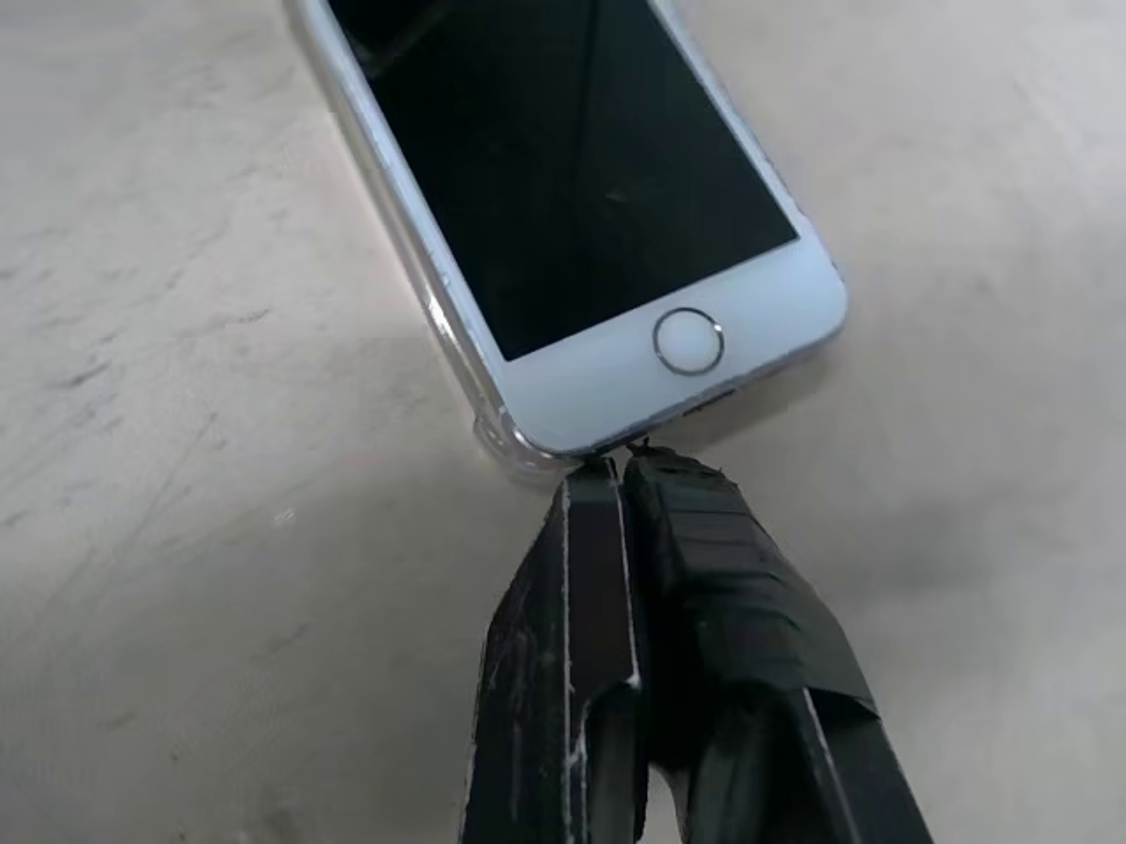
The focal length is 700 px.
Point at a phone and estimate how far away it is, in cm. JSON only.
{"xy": [498, 153], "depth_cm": 10.5}
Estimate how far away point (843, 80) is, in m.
0.132
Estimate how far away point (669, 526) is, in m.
0.071
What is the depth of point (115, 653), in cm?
9.2
